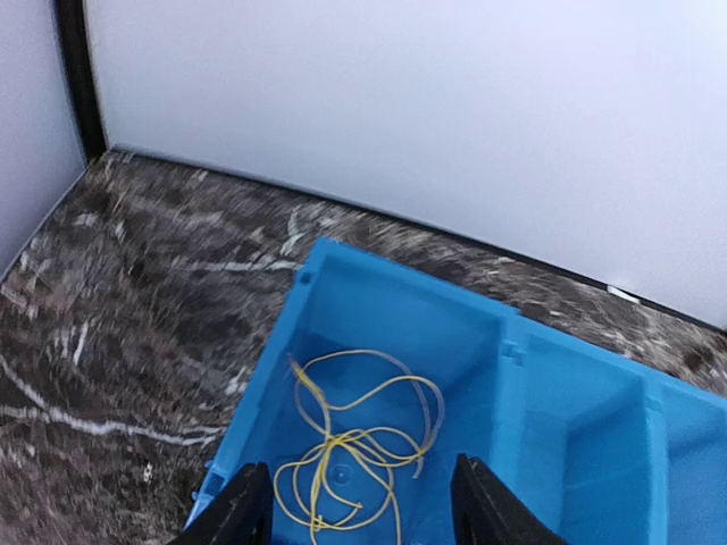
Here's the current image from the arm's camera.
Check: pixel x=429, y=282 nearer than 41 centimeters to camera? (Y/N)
Y

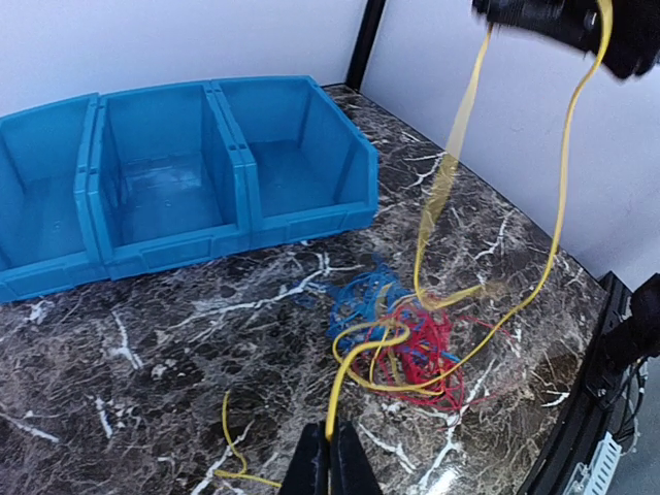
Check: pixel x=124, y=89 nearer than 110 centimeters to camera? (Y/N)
Y

